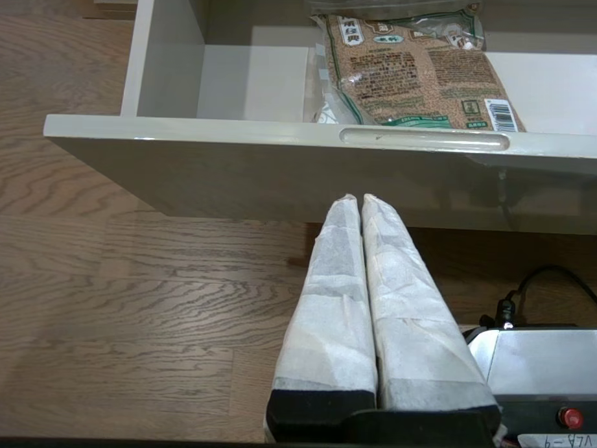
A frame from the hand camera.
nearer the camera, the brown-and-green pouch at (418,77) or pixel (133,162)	Pixel (133,162)
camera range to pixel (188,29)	51.9 centimeters
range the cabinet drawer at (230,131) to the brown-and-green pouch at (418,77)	25.7 centimeters
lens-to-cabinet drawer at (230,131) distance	32.0 centimeters
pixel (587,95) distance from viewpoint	52.6 centimeters
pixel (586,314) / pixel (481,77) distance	64.3 centimeters
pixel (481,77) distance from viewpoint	46.8 centimeters
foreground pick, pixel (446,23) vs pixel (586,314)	Pixel (446,23)
